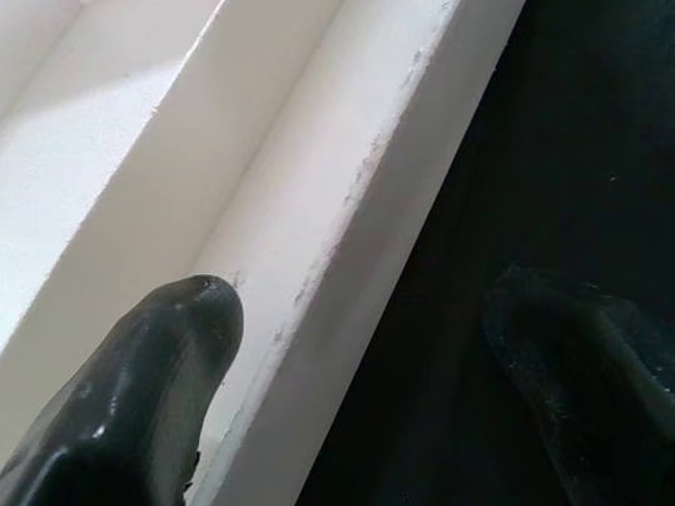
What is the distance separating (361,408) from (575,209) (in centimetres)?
6.3

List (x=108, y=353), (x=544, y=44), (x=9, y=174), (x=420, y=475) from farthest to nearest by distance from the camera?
(x=9, y=174)
(x=544, y=44)
(x=420, y=475)
(x=108, y=353)

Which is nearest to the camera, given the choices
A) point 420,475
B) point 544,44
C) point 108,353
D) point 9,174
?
point 108,353

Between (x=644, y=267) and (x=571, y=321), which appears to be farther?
(x=644, y=267)

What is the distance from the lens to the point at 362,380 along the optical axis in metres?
0.11

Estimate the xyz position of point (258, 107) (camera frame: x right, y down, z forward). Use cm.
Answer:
(-2.5, -4.7, 16.5)

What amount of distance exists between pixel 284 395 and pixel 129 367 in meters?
0.03

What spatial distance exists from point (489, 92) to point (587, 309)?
3.08 inches

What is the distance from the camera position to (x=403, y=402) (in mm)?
106

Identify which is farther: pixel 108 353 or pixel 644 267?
pixel 644 267

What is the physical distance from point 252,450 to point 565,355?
0.05 metres

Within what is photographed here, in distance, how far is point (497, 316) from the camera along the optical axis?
0.301ft

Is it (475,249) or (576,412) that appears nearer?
(576,412)

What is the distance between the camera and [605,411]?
67mm

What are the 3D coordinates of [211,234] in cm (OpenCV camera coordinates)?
(-3.9, -0.6, 15.8)

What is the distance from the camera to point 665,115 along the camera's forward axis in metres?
0.11

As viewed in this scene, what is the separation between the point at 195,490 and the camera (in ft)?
0.23

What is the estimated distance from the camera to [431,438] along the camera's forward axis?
0.331 feet

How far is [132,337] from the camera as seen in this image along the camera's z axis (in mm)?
65

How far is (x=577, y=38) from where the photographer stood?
0.13 metres

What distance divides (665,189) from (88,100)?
0.24 metres

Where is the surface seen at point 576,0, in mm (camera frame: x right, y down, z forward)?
(63, -66, 137)

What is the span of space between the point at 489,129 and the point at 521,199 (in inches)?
0.85
